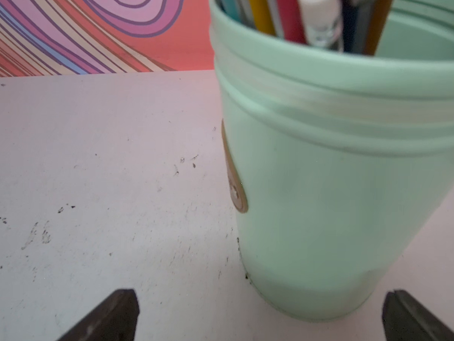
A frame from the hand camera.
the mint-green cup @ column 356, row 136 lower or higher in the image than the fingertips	higher
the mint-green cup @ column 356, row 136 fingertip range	6.8cm
